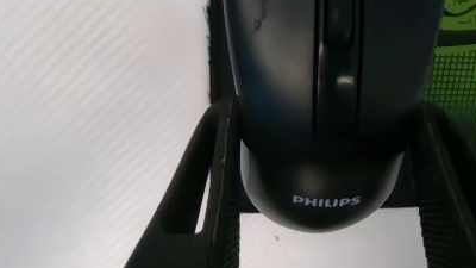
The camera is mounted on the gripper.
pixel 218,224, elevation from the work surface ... 13.0 cm.
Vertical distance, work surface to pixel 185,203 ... 12.1 cm.
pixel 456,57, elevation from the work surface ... 0.0 cm.
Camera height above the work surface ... 20.1 cm.
